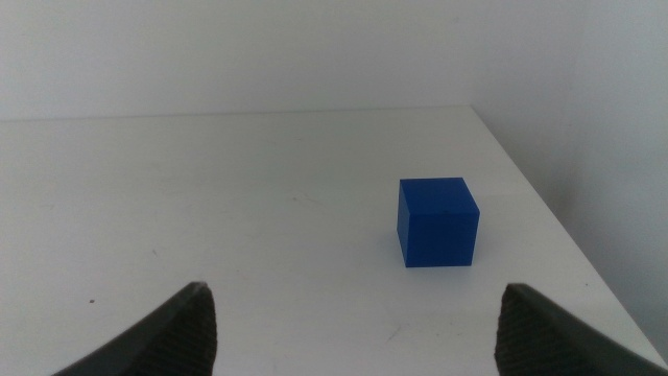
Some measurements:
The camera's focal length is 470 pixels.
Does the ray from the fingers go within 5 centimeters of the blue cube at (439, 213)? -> no
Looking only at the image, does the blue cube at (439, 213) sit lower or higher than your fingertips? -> higher
